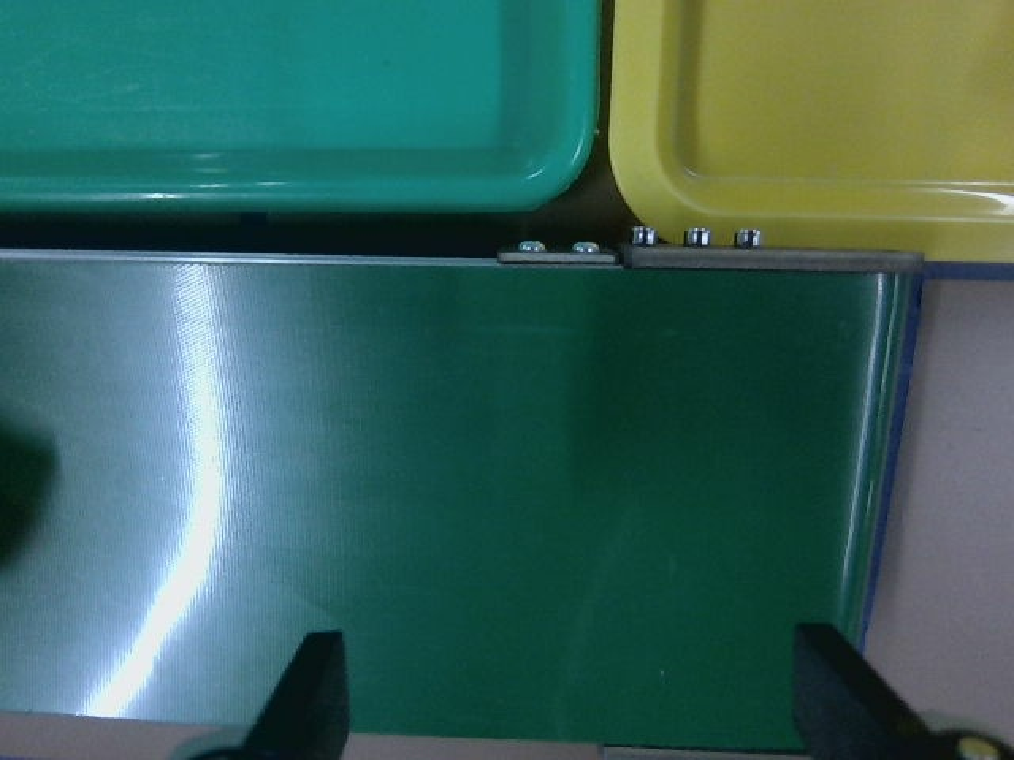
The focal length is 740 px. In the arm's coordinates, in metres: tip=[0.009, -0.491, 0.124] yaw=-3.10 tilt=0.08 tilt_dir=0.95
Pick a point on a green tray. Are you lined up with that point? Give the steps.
Green tray: pixel (187, 103)
Spot straight below the gripper: (560, 540)
Offset right in the image ≈ -0.129 m
Offset up in the image ≈ 0.138 m
Image right, in the arm's axes = (cos(yaw), sin(yaw)) = (cos(-3.10), sin(-3.10)) = (-0.999, -0.042)
Image up, in the arm's axes = (-sin(yaw), cos(yaw)) = (0.042, -0.999)
Move = offset right × image right + offset up × image up = -0.129 × (-0.999, -0.042) + 0.138 × (0.042, -0.999) = (0.135, -0.132) m
New position = tip + move = (0.009, -0.491) + (0.135, -0.132) = (0.144, -0.623) m
Length of the move = √(0.135² + (-0.132)²) = 0.189 m
Lined up (within 0.02 m)? 0.189 ≥ 0.02, so no
